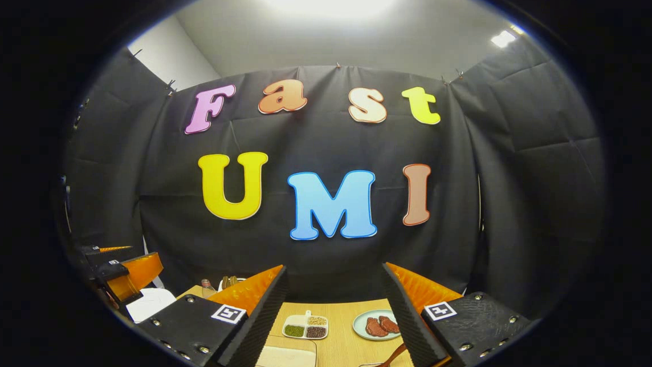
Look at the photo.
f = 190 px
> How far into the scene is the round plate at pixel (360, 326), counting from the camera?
44.1 centimetres
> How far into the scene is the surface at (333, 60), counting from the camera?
110.2 centimetres
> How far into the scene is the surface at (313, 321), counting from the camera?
49.2 centimetres
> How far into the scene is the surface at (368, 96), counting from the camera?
82.2 centimetres
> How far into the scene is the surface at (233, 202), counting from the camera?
72.6 centimetres
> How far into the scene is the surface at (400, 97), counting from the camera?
83.1 centimetres
